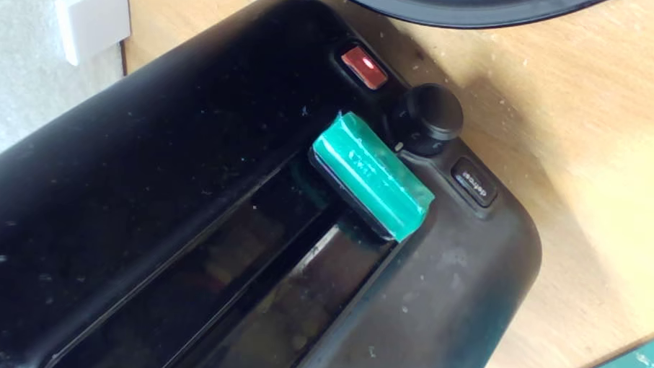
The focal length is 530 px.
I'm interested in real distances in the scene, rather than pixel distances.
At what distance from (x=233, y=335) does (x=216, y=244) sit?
34 mm

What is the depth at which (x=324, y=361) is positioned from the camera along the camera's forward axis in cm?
19.9

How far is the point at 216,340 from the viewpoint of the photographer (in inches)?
7.45

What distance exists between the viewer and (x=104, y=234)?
193mm

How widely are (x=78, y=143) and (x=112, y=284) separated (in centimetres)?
5.6

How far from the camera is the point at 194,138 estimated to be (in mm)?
221

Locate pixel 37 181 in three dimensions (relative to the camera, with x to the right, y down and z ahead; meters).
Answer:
(-0.100, -0.001, 0.196)

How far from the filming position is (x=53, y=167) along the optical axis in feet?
0.66

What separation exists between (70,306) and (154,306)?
2.5 centimetres

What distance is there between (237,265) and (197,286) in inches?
0.64

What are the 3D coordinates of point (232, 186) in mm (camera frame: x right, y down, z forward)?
(-38, 1, 217)

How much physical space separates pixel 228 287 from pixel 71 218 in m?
0.06

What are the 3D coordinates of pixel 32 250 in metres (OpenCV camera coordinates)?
(-0.096, 0.022, 0.184)

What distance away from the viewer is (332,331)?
205 mm

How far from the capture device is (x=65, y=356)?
173 millimetres

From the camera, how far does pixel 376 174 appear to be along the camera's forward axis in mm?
219

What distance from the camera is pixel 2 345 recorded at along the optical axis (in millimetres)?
171

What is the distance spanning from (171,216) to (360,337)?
0.09 meters
